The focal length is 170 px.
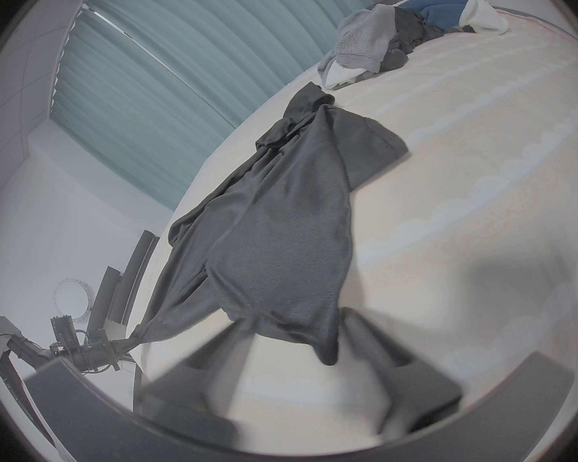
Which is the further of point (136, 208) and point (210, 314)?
point (136, 208)

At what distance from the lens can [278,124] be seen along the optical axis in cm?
24.9

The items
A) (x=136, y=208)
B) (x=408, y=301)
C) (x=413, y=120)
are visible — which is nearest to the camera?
(x=408, y=301)

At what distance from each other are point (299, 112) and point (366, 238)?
0.223 metres

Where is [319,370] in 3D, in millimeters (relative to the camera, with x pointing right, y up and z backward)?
(17, -82, -83)

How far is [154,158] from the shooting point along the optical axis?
158.0 centimetres

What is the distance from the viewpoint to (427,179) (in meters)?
0.091

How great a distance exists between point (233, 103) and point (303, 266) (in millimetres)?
1654

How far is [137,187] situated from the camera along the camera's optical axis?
1883mm

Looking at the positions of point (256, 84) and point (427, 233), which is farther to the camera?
point (256, 84)

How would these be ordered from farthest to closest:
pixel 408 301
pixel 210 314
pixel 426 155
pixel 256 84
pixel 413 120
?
pixel 256 84 > pixel 210 314 > pixel 413 120 > pixel 426 155 > pixel 408 301

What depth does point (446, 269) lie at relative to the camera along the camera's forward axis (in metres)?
0.064

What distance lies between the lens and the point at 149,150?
4.920 feet

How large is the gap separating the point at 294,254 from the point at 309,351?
0.075 metres

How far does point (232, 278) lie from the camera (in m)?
0.174

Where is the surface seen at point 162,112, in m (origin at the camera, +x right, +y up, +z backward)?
(-1.223, 1.123, -1.192)

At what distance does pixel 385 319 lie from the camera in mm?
74

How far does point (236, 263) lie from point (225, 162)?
485 millimetres

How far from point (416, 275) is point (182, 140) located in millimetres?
2052

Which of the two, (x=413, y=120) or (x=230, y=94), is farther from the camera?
(x=230, y=94)

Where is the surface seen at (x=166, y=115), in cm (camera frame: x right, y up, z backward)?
(-119.0, 109.4, -123.2)

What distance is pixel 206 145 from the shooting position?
1.536m
